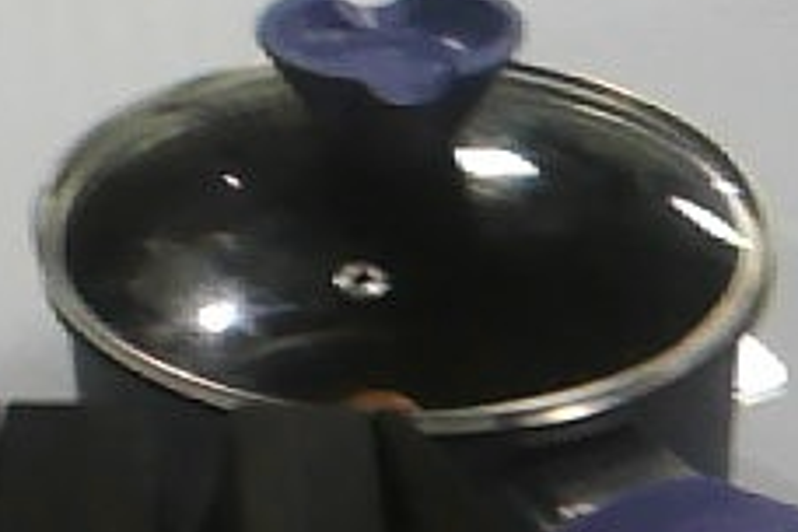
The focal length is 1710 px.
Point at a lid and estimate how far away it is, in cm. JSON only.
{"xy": [537, 264], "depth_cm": 37.2}
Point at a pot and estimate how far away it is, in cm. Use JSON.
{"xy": [600, 292], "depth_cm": 36.8}
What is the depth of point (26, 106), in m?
0.671
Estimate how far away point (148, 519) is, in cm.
10.0
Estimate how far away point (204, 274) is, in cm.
38.5
